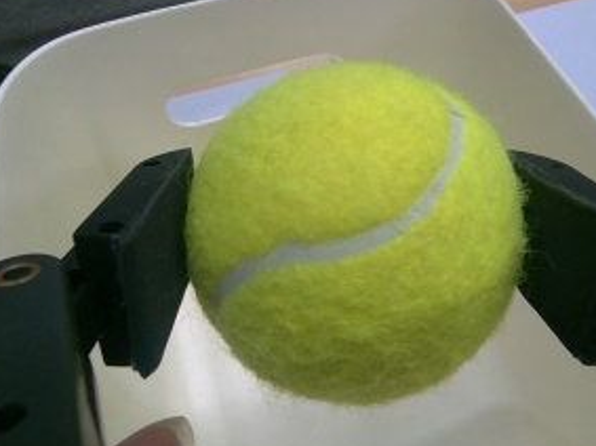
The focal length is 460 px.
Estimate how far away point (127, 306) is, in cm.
7.8
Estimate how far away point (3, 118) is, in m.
0.14
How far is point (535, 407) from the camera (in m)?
0.23
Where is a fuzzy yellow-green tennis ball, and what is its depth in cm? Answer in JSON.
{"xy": [354, 228], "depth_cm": 7.6}
